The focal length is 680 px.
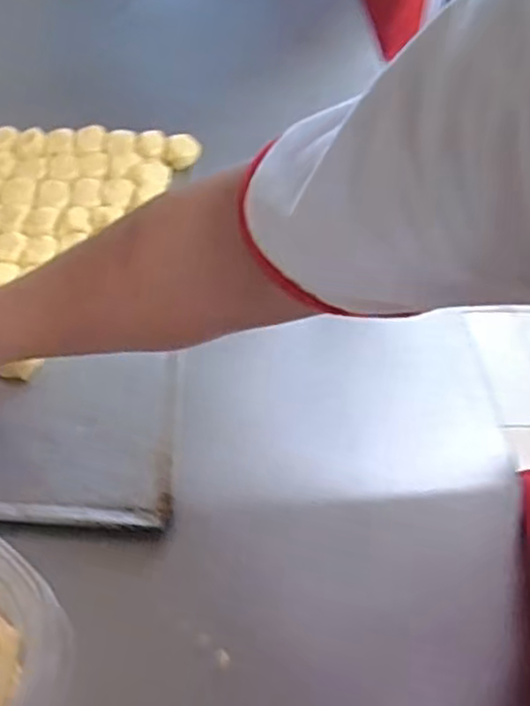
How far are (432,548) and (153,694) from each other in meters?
0.233

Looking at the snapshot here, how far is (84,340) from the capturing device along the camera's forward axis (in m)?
0.433

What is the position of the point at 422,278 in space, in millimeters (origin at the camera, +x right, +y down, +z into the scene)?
(62, -31, 279)

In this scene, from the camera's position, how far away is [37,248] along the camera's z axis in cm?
66.0

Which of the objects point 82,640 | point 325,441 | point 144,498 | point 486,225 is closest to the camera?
point 486,225

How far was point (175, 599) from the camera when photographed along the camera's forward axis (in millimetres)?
521

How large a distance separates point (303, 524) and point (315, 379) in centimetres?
12.2

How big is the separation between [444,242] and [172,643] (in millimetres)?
367

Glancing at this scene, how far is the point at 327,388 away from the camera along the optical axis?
2.061 feet

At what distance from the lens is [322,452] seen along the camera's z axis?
611 millimetres

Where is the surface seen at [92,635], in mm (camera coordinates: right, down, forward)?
(-120, 188, 493)

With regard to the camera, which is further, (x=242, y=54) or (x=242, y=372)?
(x=242, y=54)

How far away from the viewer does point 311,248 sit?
0.965ft

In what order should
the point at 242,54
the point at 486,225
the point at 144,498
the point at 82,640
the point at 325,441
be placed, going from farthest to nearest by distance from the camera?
the point at 242,54 > the point at 325,441 > the point at 144,498 > the point at 82,640 > the point at 486,225

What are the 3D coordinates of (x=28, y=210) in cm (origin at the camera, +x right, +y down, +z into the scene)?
(-25.0, -15.0, 68.2)

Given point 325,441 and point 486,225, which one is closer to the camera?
point 486,225

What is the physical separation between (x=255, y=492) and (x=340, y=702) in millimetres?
147

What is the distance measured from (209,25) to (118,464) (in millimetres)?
816

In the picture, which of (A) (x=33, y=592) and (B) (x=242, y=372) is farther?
(B) (x=242, y=372)

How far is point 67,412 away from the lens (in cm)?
58.9

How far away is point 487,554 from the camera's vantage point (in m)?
0.581

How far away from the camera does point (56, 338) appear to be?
0.428 m

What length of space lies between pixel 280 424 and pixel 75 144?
406 mm
